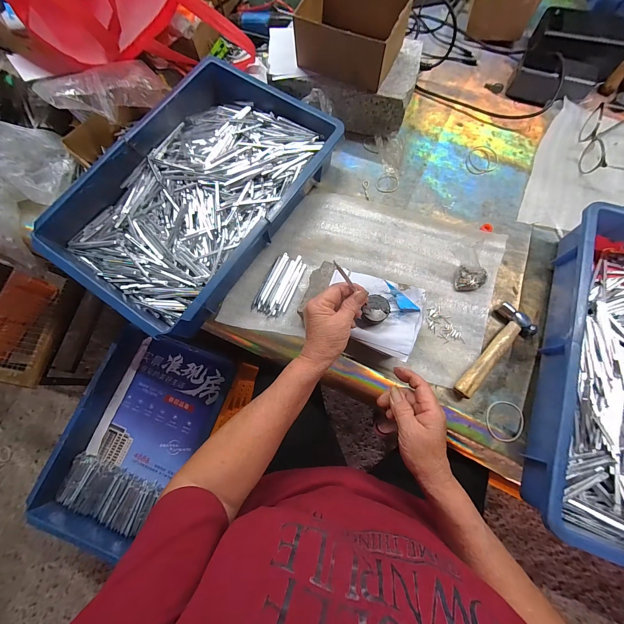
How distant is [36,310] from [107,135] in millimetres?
750

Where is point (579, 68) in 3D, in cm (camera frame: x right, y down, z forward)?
(44.3, -40.3, 46.3)

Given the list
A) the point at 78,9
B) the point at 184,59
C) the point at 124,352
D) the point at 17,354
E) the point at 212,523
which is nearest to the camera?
the point at 212,523

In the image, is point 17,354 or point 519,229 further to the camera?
point 17,354

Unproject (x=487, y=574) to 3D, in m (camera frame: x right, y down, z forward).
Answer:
(0.165, 0.247, 0.263)

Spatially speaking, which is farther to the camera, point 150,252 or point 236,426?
point 150,252

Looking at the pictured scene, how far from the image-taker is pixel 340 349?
33.7 centimetres

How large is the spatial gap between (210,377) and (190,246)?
34.7cm

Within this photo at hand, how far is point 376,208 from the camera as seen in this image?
1.535ft

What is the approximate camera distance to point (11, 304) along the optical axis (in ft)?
2.852

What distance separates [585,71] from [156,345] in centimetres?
99.3

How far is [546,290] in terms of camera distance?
1.431ft

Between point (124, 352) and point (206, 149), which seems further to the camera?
point (124, 352)

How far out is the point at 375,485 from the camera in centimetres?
35.0

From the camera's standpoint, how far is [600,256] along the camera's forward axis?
44.1 cm

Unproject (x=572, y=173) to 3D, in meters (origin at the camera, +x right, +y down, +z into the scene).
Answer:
(0.448, -0.238, 0.482)

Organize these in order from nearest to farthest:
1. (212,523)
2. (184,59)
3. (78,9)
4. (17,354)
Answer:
(212,523) < (78,9) < (184,59) < (17,354)

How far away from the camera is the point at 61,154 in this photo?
50.7 centimetres

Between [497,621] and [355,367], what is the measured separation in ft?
0.881

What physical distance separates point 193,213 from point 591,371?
616 mm

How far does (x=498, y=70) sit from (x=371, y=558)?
2.674 ft

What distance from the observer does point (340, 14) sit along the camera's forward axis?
0.448 m

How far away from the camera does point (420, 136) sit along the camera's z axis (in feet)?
1.689
